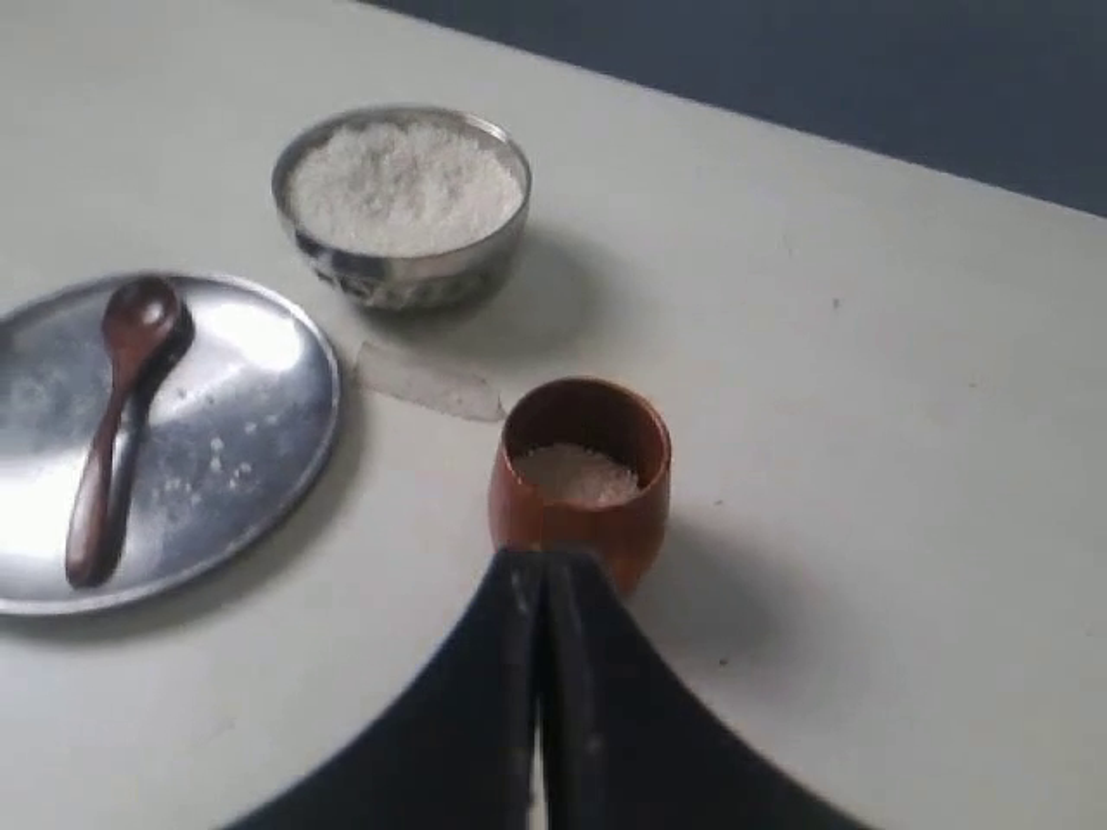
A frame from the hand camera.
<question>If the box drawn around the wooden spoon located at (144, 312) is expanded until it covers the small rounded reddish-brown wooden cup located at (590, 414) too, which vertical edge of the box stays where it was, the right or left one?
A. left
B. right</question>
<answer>A</answer>
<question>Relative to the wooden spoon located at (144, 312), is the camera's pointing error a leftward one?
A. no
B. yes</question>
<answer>A</answer>
